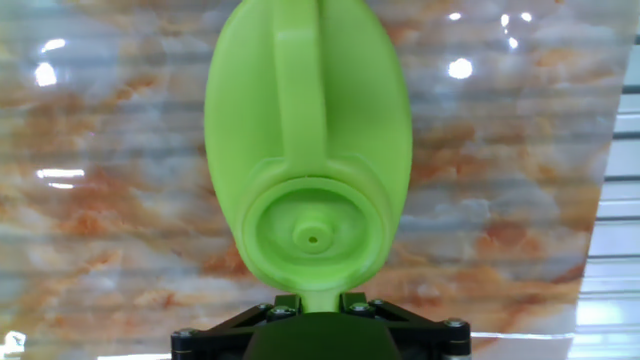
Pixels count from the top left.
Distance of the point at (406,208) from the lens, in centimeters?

Around 41.6 cm.

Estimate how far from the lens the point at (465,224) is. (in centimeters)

42.0 cm or so.

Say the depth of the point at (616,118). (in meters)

Close to 0.386 m.

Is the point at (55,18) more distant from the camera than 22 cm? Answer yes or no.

Yes.

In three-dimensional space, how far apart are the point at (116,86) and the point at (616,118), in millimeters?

425 mm or so.

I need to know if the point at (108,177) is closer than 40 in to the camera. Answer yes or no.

Yes.

